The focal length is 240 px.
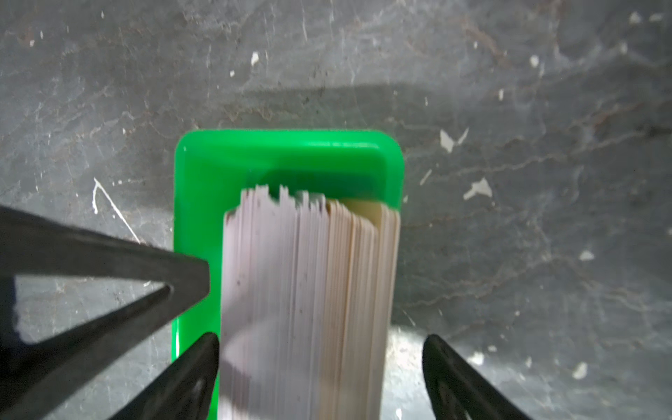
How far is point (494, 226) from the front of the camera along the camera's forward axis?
104mm

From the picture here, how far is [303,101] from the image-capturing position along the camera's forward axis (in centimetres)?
12.7

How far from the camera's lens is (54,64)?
0.618 feet

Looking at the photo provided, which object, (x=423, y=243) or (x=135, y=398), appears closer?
(x=135, y=398)

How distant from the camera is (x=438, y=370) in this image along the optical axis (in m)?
0.082

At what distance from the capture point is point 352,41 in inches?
4.64

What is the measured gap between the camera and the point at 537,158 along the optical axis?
9.8 centimetres

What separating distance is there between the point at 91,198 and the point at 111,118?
0.061 meters

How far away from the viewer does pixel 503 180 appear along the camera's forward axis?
4.03 inches

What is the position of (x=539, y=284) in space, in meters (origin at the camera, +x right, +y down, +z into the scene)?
(0.093, 0.029, 0.100)

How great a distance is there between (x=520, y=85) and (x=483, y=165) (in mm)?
33

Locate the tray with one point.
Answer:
(284,152)

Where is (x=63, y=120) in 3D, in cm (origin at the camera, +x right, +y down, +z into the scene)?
(-20.7, -6.8, 18.9)

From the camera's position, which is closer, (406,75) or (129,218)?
(406,75)

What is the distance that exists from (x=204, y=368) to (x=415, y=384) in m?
0.099

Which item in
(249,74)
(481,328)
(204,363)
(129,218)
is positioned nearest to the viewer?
(204,363)

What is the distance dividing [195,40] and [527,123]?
0.183m

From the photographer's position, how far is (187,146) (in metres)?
0.099
